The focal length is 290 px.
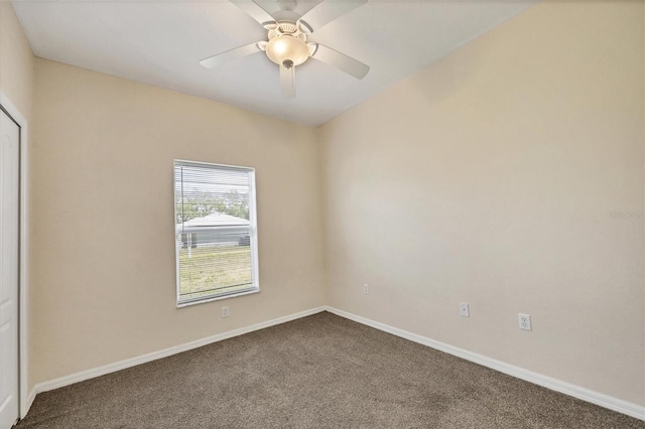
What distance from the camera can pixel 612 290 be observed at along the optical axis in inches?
71.5

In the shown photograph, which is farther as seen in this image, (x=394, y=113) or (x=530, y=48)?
(x=394, y=113)

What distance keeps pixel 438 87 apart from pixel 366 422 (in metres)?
2.79

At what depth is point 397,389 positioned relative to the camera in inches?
84.4

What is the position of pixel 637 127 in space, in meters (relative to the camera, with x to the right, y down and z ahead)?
(1.86, -0.52, 1.71)

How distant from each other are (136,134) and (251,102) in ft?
4.07

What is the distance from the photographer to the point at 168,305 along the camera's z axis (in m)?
2.89

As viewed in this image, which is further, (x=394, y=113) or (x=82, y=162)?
(x=394, y=113)

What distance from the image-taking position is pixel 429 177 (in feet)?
9.30

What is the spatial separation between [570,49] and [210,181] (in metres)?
3.32

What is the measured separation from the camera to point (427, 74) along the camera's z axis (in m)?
2.81

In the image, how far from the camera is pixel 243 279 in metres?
3.48

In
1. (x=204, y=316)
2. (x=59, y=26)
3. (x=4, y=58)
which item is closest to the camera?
(x=4, y=58)

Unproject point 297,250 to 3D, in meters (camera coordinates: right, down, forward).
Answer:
(-0.33, 0.48, 3.92)

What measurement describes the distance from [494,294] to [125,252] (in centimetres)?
326

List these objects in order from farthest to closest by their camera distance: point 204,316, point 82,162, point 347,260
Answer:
point 347,260 → point 204,316 → point 82,162

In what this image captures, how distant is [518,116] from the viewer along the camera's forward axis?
2215mm

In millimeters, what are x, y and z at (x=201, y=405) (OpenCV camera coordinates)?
(-854, 1343, 2037)

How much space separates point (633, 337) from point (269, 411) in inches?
91.2

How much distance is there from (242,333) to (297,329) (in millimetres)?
638

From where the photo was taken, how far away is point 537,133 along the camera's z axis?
2.12 meters

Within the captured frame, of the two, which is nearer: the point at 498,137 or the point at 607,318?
the point at 607,318

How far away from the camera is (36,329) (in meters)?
2.26
